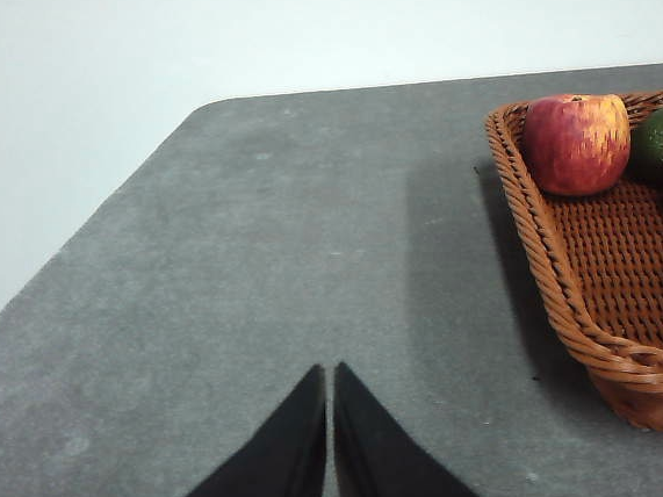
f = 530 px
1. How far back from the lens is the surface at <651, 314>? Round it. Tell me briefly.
Its depth is about 11 inches.
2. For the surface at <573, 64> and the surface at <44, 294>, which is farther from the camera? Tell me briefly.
Looks like the surface at <573, 64>.
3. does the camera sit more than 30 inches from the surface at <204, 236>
no
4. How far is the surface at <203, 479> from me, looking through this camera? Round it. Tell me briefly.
About 9 inches.
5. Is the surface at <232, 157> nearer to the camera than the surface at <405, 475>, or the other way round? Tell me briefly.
Pretty sure it's the surface at <405, 475>.
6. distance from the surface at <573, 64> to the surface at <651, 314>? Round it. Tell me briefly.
roughly 19 inches
